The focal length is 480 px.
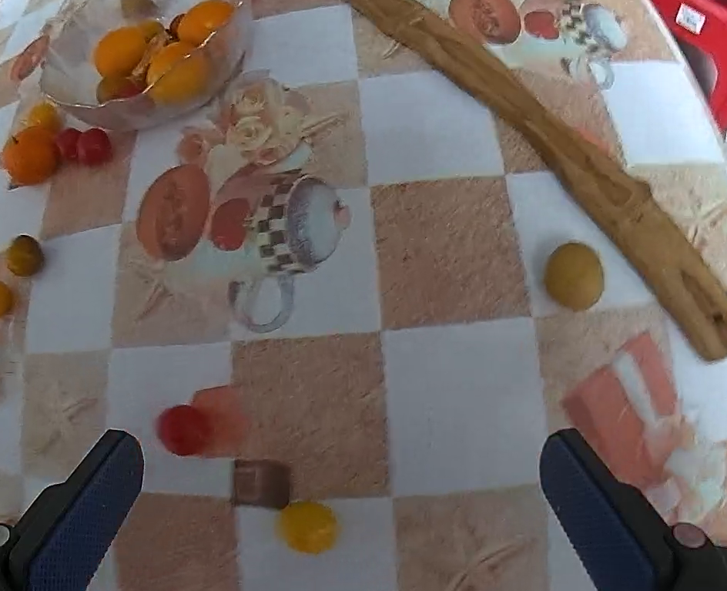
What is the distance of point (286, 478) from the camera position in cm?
17.8

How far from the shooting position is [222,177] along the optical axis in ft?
0.724

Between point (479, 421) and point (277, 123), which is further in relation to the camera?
point (277, 123)

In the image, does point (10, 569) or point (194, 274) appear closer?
point (10, 569)

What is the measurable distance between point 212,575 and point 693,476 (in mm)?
209

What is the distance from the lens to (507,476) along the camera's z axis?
16.9 cm

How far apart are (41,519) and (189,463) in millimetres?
123

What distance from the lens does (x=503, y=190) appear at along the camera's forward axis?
0.664 ft

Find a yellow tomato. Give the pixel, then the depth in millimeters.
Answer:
(307, 525), 159 millimeters

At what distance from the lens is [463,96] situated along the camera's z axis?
0.717 feet

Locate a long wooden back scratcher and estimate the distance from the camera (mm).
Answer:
(506,105), 204 mm

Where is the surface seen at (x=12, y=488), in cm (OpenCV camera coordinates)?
(-18.7, 10.4, 18.7)

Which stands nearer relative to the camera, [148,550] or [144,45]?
[148,550]

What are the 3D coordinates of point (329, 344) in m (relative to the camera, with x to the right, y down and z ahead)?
(-0.014, 0.020, 0.192)

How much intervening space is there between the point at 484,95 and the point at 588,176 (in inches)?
2.48

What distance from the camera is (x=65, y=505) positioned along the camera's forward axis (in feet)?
0.231

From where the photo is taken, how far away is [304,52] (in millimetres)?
239

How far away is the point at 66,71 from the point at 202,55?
106 mm

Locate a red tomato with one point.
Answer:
(184,429)

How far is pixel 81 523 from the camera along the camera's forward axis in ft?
0.237
